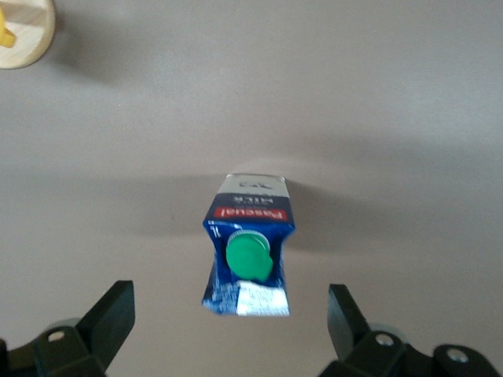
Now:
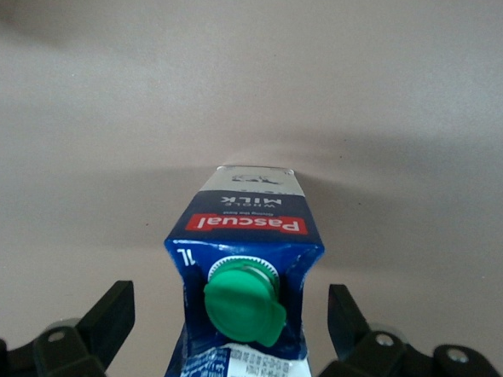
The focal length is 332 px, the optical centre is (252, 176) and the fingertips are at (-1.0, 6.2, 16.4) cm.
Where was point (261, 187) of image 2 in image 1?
[259, 190]
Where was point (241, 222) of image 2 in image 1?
[247, 213]
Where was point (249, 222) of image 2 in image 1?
[252, 213]
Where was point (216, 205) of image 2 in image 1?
[231, 202]
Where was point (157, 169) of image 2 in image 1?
[181, 176]
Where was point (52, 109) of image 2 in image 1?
[103, 130]
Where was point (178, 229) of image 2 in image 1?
[209, 216]
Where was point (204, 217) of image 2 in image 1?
[224, 209]
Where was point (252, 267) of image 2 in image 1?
[253, 237]
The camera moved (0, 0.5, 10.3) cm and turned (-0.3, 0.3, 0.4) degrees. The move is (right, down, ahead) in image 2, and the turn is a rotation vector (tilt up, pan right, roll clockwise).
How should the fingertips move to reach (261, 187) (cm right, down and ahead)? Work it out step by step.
Match in image 1: (259, 190)
Lens distortion: small
Without the rotation = (259, 190) rotated by (0.3, -0.3, -0.4) degrees = (257, 188)
Parallax in x = 257 - 261 = -4 px, too small to triangulate
Depth ≈ 23.4 cm
Right of the camera = (x - centre x) * depth / focal length = (261 - 252) * 23.4 / 332 = 0.6 cm
Down from the camera = (y - centre y) * depth / focal length = (187 - 176) * 23.4 / 332 = 0.8 cm
Offset = (right, down, depth) - fingertips = (0.6, 0.8, 23.4) - (-1.0, 6.2, 16.4) = (1.6, -5.4, 7.0) cm
Between the fingers? no
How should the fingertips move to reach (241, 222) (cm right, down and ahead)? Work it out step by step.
Match in image 1: (247, 213)
Lens distortion: small, but the shift is too small to rely on once the turn is undone
Depth ≈ 15.7 cm
Right of the camera = (x - centre x) * depth / focal length = (241 - 252) * 15.7 / 332 = -0.5 cm
Down from the camera = (y - centre y) * depth / focal length = (222 - 176) * 15.7 / 332 = 2.2 cm
Offset = (right, down, depth) - fingertips = (-0.5, 2.2, 15.7) - (-1.0, 6.2, 16.4) = (0.5, -4.0, -0.7) cm
Between the fingers? no
